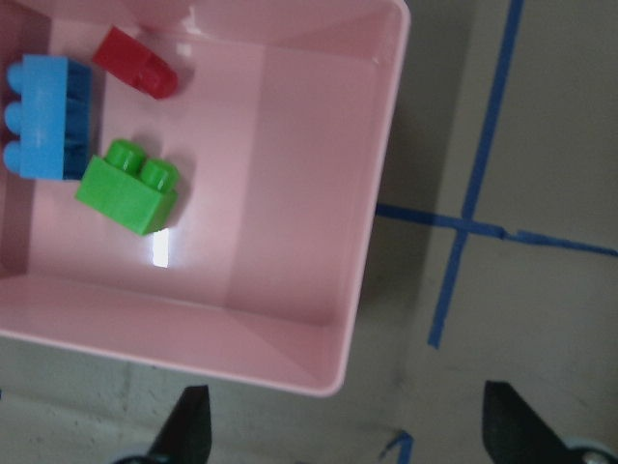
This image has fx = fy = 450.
In this photo, the way the box at x=273, y=126 must go, left or right, to reach the red block at x=121, y=55 is left.
Horizontally in the image, the green block at x=127, y=188 is, relative to the box at x=273, y=126, to the left.
In image terms, the vertical direction the red block at x=121, y=55 must move to reach the box at x=273, y=126 is down.
